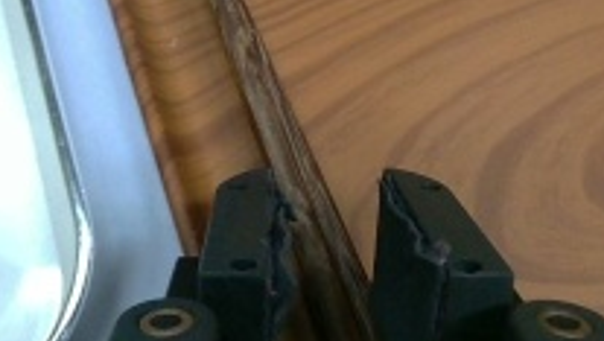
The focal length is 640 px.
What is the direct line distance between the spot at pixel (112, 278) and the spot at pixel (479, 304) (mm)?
72 millimetres.
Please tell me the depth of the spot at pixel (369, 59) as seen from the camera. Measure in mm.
143 millimetres.
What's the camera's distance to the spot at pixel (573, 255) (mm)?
123 millimetres.
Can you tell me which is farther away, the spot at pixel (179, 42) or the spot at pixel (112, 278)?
The spot at pixel (179, 42).
